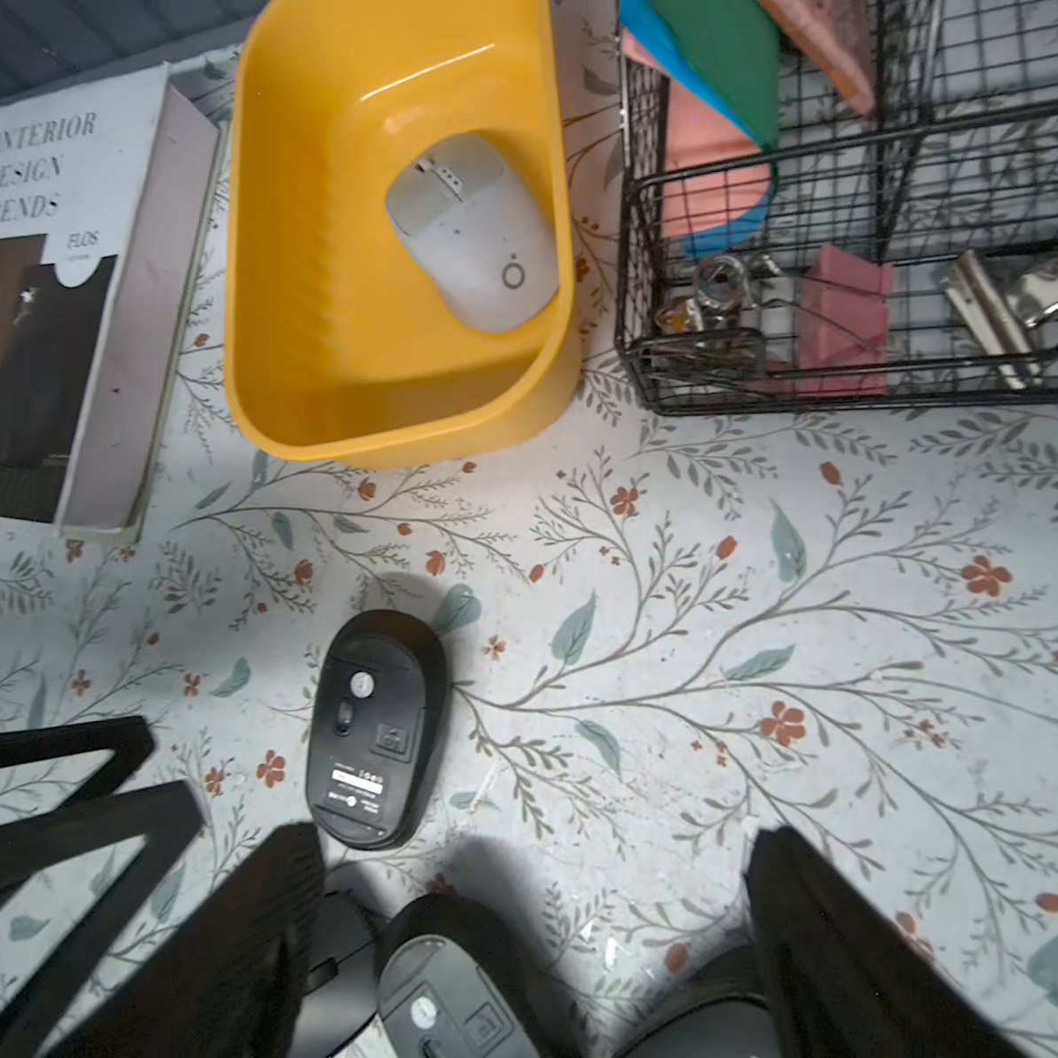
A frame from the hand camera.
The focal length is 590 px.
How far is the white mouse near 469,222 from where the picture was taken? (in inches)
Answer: Approximately 10.7in
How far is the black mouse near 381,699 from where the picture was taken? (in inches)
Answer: Approximately 10.2in
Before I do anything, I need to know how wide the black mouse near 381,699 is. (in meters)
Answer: Approximately 0.059m
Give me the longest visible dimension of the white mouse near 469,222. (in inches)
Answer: Approximately 3.8in
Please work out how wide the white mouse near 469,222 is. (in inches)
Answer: Approximately 2.3in
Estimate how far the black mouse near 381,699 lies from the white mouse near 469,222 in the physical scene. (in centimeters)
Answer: Approximately 20.4cm
